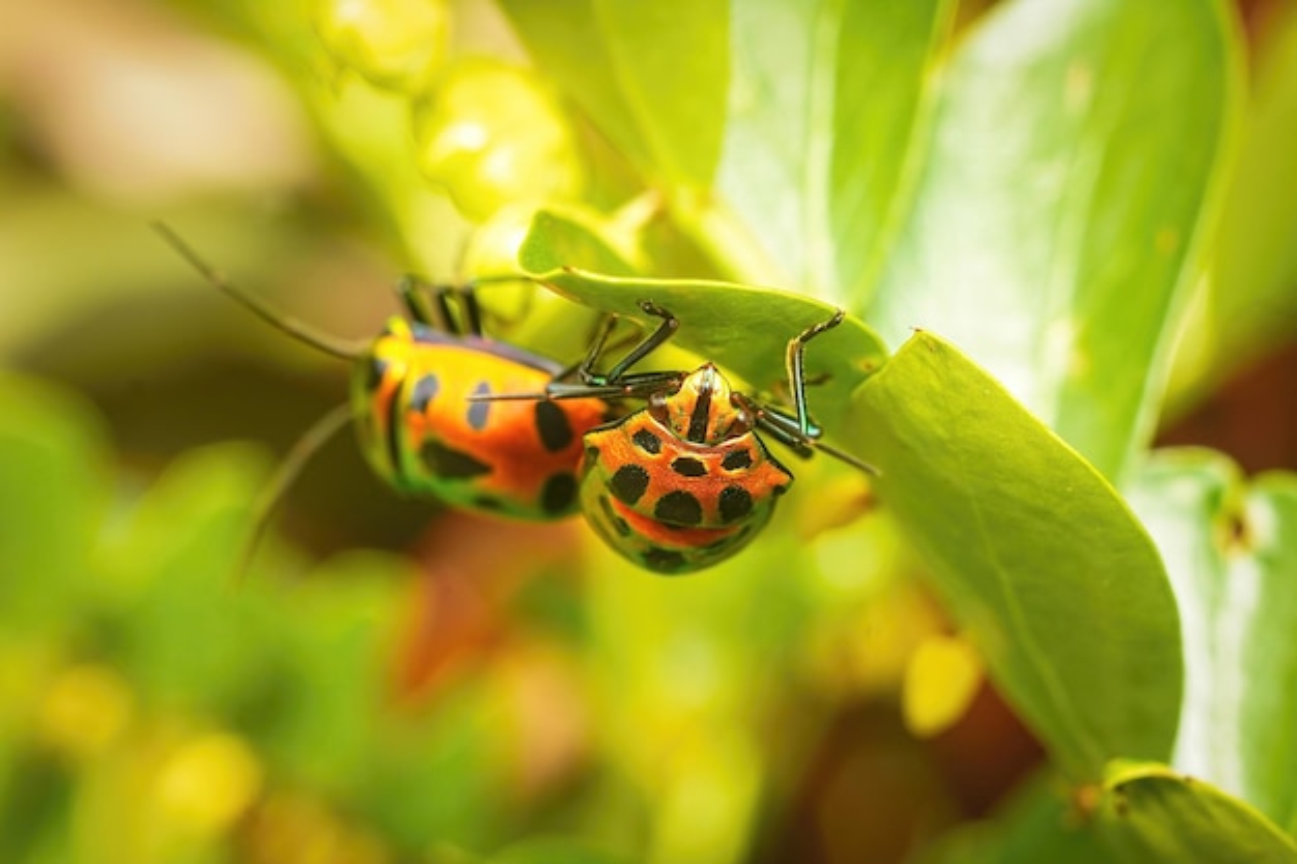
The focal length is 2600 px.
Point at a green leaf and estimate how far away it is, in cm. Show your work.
Pixel: (1026, 554)
Opposite edges: (898, 355), (1163, 757)
Size in the image = √((1163 - 898)² + (757 - 355)²) = 481 px
Actual size ≈ 2.2 cm
Distance from the camera = focal length × actual size / size in the image = 2600 × 2.2 / 481 = 11.9 cm
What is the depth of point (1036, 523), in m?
0.116
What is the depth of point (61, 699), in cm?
16.9
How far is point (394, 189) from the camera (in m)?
0.174
